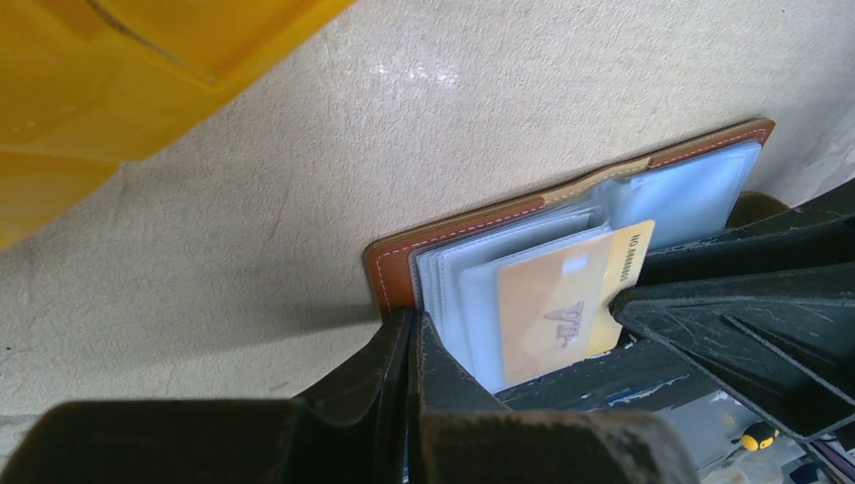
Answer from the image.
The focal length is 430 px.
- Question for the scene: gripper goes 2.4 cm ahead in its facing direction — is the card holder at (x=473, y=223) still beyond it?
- no
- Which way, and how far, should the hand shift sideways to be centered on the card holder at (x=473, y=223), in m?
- right: 0.020 m
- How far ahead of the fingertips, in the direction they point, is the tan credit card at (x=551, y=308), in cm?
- roughly 1.0 cm
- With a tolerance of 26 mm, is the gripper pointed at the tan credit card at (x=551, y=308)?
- no
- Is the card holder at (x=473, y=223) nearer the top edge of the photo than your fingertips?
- yes
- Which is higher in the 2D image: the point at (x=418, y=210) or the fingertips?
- the point at (x=418, y=210)
